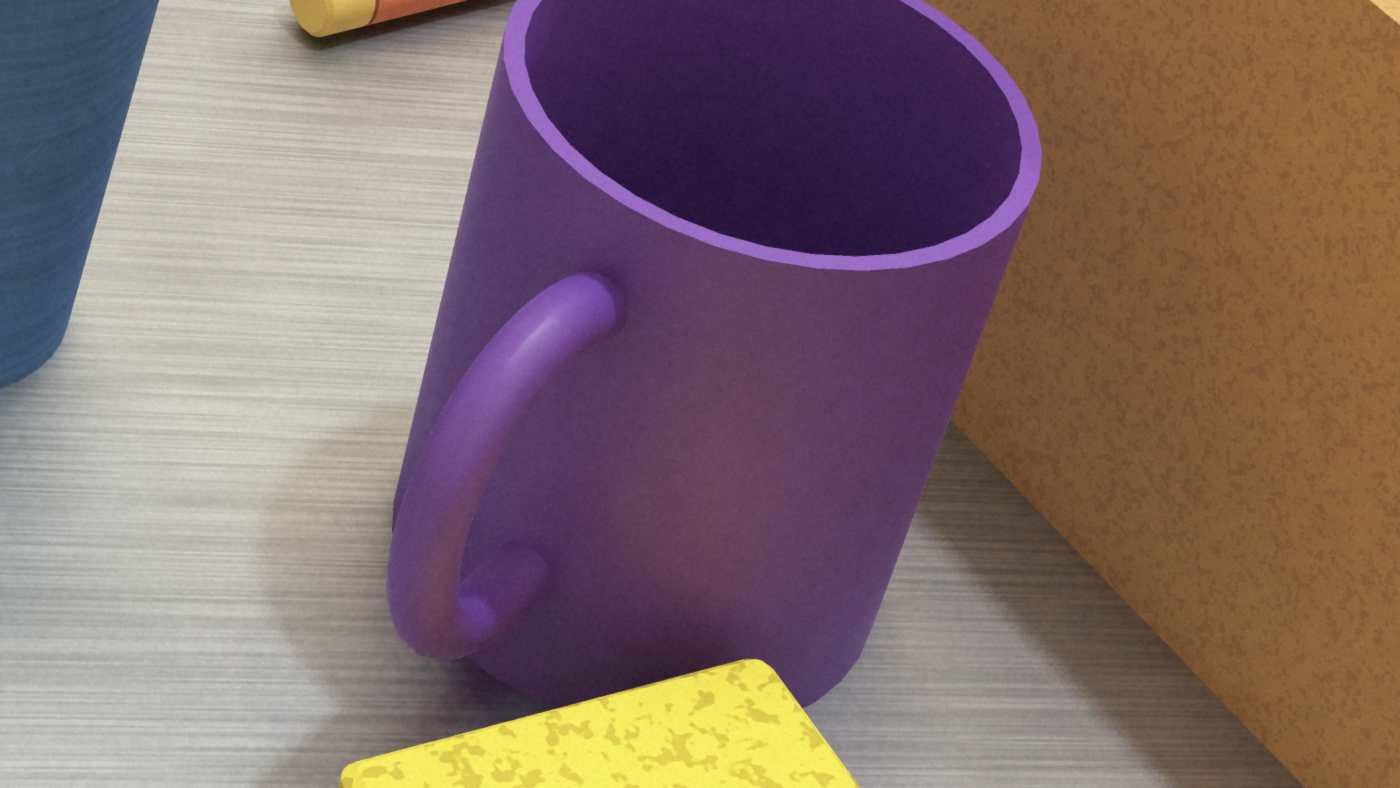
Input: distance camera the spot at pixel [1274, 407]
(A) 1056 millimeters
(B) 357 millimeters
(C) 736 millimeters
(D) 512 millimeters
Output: D
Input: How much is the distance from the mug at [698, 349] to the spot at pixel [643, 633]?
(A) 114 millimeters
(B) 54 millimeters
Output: B
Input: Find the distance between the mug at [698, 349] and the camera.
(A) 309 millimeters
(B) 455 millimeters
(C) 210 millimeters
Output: B
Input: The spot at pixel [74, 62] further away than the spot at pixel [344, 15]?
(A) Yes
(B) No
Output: B
